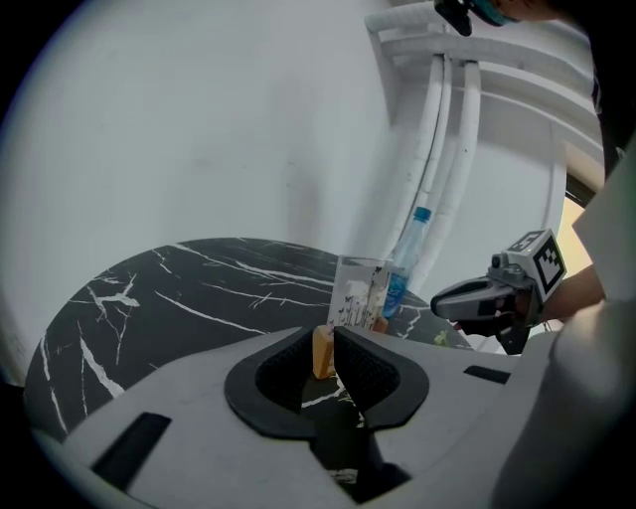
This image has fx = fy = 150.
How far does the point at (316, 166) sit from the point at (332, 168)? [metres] 0.094 metres
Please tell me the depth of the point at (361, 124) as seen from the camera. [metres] 0.612 metres
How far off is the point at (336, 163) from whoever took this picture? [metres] 0.620 metres
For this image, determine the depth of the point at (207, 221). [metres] 0.373 metres
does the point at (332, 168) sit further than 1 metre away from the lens nope
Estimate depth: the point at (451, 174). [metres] 0.463 metres
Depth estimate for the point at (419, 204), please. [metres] 0.570 metres
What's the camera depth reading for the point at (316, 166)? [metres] 0.560 metres
